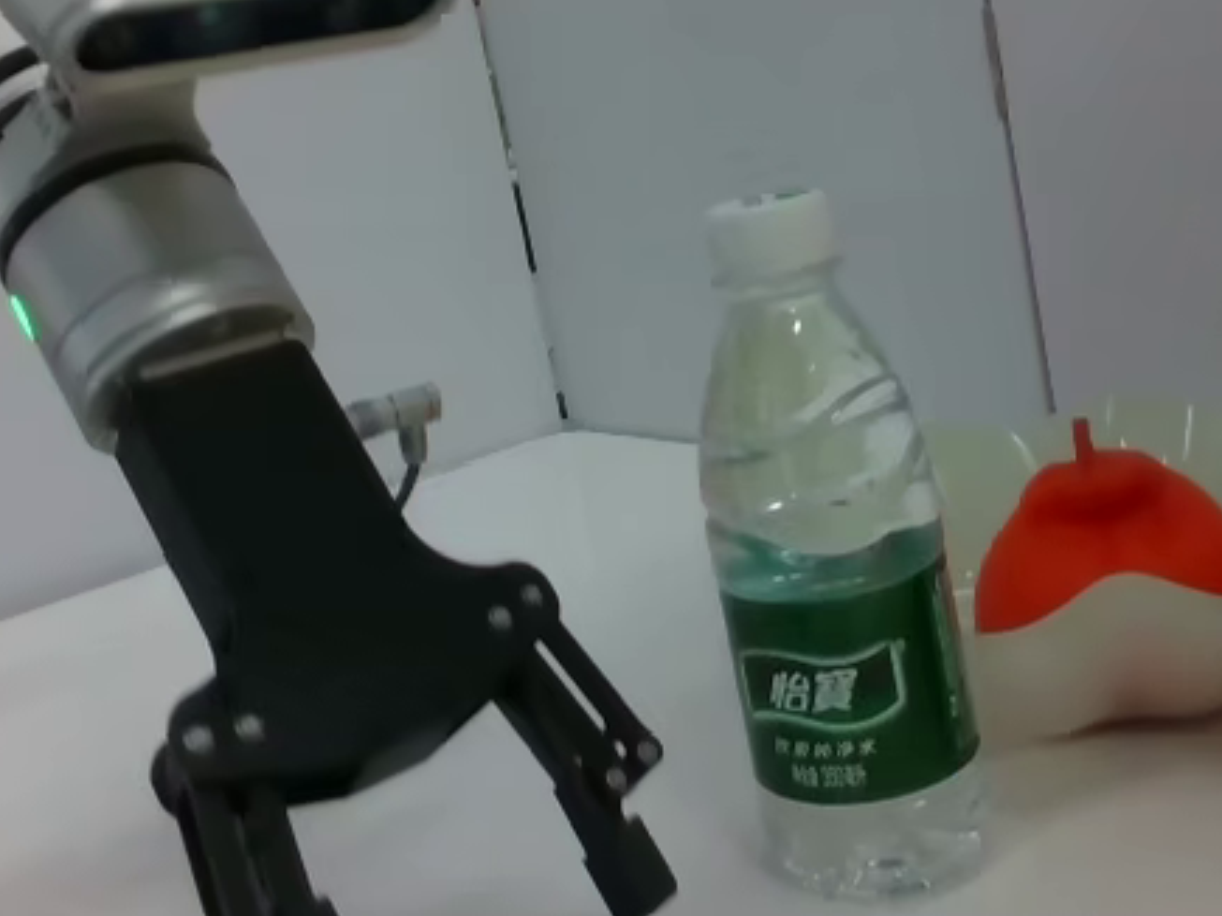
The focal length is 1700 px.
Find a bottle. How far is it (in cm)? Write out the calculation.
Pixel: (818, 476)
Endpoints: (769, 198), (886, 893)
Size in pixels = √((886 − 769)² + (893 − 198)²) = 705 px
Physical size ≈ 17.5 cm
Depth = focal length × physical size ÷ size in pixels = 1700 × 17.5 ÷ 705 = 42.2 cm
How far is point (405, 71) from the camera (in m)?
0.99
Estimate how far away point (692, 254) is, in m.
0.91
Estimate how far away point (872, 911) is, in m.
0.42
